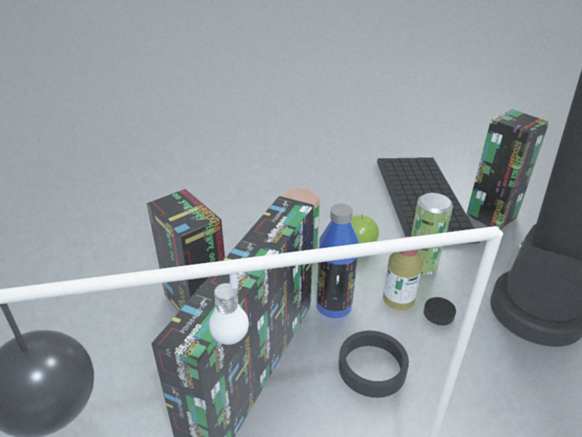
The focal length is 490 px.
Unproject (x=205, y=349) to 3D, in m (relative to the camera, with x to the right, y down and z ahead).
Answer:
(-0.080, 0.122, 0.460)

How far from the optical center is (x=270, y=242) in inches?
23.17

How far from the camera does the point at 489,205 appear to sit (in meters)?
0.92

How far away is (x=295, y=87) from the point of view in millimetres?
1513

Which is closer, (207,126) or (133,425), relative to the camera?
(133,425)

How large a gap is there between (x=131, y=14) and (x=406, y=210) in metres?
1.82

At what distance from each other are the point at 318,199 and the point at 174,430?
1.312 feet

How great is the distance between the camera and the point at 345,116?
1338 mm

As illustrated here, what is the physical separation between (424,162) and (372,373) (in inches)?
22.94

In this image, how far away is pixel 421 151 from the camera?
1182 millimetres

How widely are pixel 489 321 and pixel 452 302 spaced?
0.200 ft

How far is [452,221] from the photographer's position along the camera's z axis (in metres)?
0.92

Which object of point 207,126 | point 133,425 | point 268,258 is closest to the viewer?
point 268,258

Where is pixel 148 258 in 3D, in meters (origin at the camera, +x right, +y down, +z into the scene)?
(-0.248, 0.069, 0.858)

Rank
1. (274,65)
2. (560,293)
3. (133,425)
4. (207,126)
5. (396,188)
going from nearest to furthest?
(133,425) < (560,293) < (396,188) < (207,126) < (274,65)

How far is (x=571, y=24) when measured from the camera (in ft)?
6.95

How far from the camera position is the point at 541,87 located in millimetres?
1524

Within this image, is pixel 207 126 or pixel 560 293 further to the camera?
pixel 207 126

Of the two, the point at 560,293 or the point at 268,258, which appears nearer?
the point at 268,258

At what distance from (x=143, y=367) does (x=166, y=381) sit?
19.9 cm

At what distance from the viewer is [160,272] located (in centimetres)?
24.3

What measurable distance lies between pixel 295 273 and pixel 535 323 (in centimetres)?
35.1

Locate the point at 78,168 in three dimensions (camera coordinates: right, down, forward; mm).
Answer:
(-475, -112, 1106)
